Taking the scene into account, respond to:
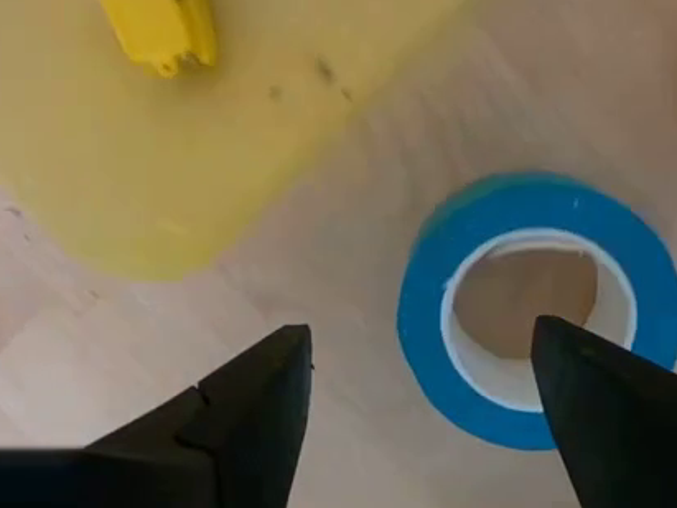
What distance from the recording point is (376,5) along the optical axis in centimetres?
12.5

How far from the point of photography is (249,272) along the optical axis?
15.2cm

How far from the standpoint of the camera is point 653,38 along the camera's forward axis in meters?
0.115

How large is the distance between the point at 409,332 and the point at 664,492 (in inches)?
2.49

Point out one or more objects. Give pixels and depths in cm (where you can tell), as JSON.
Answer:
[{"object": "yellow stapler remover", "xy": [154, 7], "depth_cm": 11.8}, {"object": "blue tape roll", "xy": [541, 305]}]

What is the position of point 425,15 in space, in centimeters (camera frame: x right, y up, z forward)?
(2.1, 5.6, 12.4)

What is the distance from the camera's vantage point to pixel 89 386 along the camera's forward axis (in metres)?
0.174

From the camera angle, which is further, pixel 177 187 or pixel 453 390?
pixel 177 187

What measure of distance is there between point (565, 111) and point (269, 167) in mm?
76

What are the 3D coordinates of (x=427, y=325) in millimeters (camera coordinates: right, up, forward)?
(20, -16, 119)

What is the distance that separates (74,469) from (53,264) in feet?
0.482

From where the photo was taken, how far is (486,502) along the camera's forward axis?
0.153 metres

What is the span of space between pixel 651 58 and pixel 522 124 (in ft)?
0.103

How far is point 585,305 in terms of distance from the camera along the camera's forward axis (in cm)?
13.3

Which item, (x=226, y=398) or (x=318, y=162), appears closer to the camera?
(x=226, y=398)

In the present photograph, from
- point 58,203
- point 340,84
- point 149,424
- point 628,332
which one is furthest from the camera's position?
point 58,203

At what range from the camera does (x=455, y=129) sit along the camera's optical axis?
13.0 centimetres

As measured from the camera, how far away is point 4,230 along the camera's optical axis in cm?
16.7
